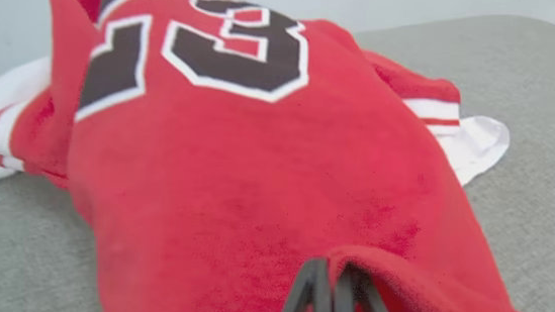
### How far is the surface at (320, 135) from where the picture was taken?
Measured from the camera, the surface at (320, 135) is 14.5 cm away.

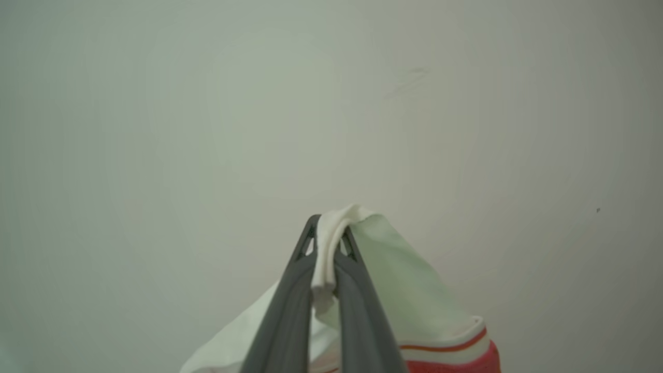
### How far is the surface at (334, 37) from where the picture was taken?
Measured from the camera, the surface at (334, 37) is 32.7 cm away.

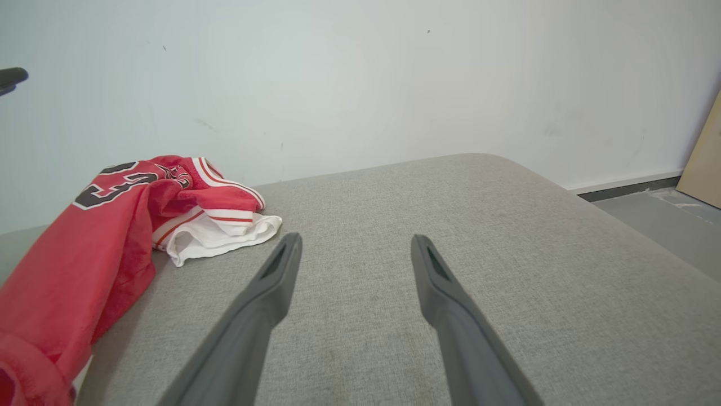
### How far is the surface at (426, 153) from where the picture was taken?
Measured from the camera, the surface at (426, 153) is 73.6 cm away.

